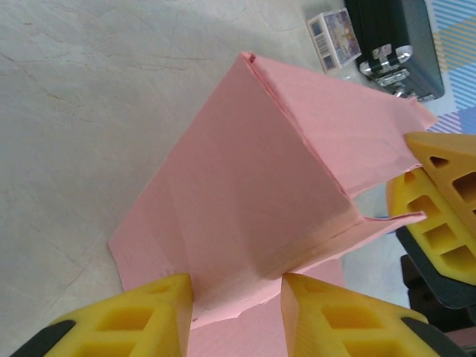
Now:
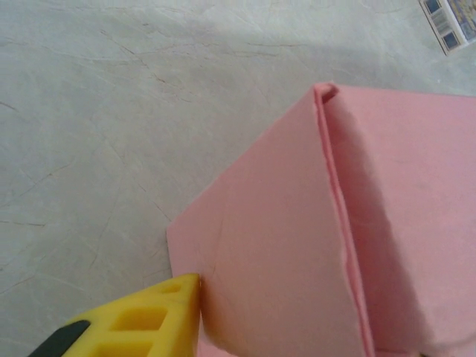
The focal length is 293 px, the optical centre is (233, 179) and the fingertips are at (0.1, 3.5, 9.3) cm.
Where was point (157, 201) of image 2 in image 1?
[56, 242]
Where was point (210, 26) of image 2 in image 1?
[111, 32]
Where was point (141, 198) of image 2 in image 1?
[35, 240]
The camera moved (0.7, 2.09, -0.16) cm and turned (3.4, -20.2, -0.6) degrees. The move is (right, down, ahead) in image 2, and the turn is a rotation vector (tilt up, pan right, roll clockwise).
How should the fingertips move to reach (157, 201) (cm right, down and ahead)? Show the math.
Same point in image 1: (56, 242)
Lens distortion: small
Without the rotation = (56, 242) rotated by (-3.4, 20.2, 0.6) degrees = (174, 250)
Shift in y = 250 - 201 = 49 px
Pixels from centre = 250 - 179 = 71 px
Depth = (focal length * move down - pixels from centre * move ahead) / shift = (293 * 2.09 - 71 * (-0.16)) / 49 = (612.37 - (-11.36)) / 49 = 623.73 / 49 = 12.7 cm
Right of the camera = (x - centre x) * depth / focal length = (157 - 233) * 12.7 / 293 = -3.3 cm
Down from the camera = (y - centre y) * depth / focal length = (201 - 179) * 12.7 / 293 = 1.0 cm
From the fingertips = (right, down, depth) - fingertips = (-3.3, 1.0, 12.7) - (0.1, 3.5, 9.3) = (-3.4, -2.5, 3.4) cm
Is that point where the fingertips would close? no
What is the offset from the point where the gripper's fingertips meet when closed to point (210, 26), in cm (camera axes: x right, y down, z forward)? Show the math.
Same point in image 1: (111, 32)
Lens distortion: small
Without the rotation = (111, 32) rotated by (-3.4, 20.2, 0.6) degrees = (224, 63)
Shift in y = 63 - 26 = 37 px
Pixels from centre = 63 - 179 = -116 px
Depth = (focal length * move down - pixels from centre * move ahead) / shift = (293 * 2.09 - (-116) * (-0.16)) / 37 = (612.37 - 18.56) / 37 = 593.81 / 37 = 16.0 cm
Right of the camera = (x - centre x) * depth / focal length = (210 - 233) * 16.0 / 293 = -1.3 cm
Down from the camera = (y - centre y) * depth / focal length = (26 - 179) * 16.0 / 293 = -8.4 cm
From the fingertips = (right, down, depth) - fingertips = (-1.3, -8.4, 16.0) - (0.1, 3.5, 9.3) = (-1.4, -11.9, 6.7) cm
Is that point where the fingertips would close? no
